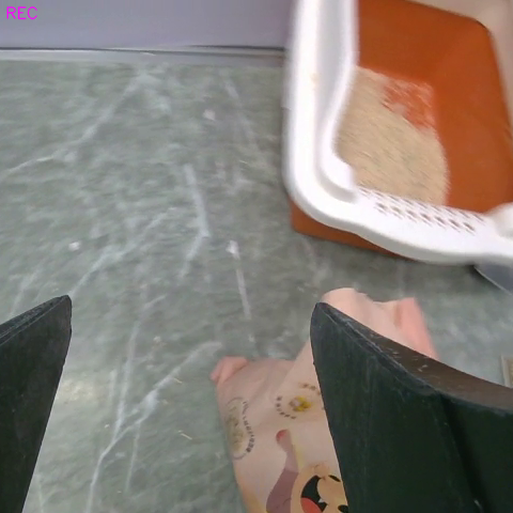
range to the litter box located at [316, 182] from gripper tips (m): 0.291
